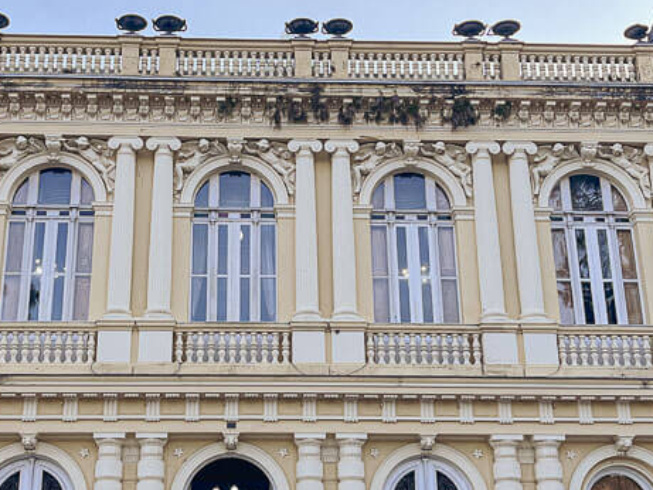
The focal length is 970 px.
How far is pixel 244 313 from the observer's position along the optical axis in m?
16.3

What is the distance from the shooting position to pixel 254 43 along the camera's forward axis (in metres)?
17.6

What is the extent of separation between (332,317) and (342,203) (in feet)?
6.80

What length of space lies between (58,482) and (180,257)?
4.14 m

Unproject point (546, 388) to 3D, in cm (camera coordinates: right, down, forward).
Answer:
(348, 229, 1569)

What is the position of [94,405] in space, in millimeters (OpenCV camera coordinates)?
(-3640, 2516, 15057)

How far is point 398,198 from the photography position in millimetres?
17315

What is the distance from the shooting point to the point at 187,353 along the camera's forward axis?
616 inches

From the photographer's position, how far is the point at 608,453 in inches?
626

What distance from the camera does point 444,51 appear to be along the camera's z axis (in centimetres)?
1812

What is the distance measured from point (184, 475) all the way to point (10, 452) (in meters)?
2.76

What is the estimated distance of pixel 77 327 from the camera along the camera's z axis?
15.5 meters

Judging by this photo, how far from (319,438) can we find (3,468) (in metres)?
5.00

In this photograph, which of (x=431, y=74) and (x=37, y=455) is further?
(x=431, y=74)

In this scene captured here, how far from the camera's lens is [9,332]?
15.5 m

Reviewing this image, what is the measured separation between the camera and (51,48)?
1721 centimetres

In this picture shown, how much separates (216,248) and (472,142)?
16.1ft

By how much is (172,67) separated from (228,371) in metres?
5.66

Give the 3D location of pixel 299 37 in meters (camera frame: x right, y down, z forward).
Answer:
(-0.51, -3.83, 17.97)
